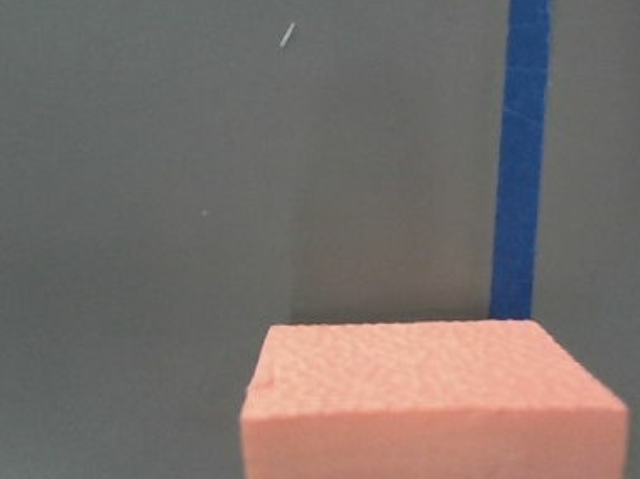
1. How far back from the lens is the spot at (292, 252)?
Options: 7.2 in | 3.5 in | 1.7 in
7.2 in
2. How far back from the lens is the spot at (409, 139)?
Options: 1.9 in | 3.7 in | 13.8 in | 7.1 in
7.1 in
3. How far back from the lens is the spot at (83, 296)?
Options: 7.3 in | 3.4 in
7.3 in
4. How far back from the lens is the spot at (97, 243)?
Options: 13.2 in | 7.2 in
7.2 in
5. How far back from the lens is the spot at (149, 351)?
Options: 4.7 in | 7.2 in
7.2 in
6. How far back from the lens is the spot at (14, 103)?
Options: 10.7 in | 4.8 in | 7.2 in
7.2 in
